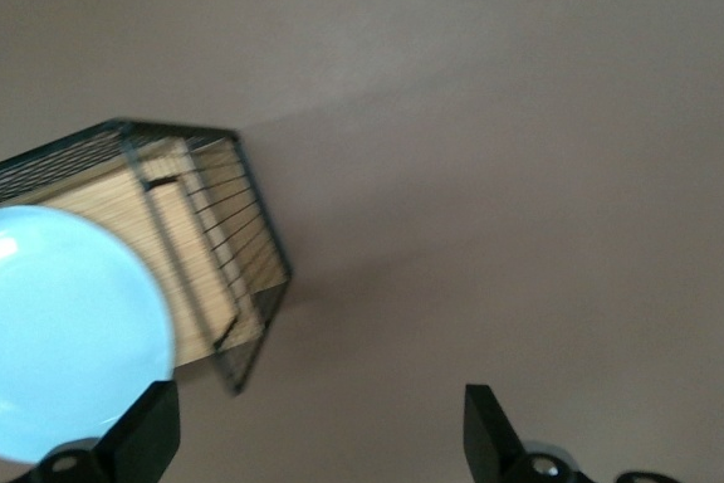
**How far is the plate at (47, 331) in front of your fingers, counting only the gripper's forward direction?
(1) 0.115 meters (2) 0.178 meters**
2

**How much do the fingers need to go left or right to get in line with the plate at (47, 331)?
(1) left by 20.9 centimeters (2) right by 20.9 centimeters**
1

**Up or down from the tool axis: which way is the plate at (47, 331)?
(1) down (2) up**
1

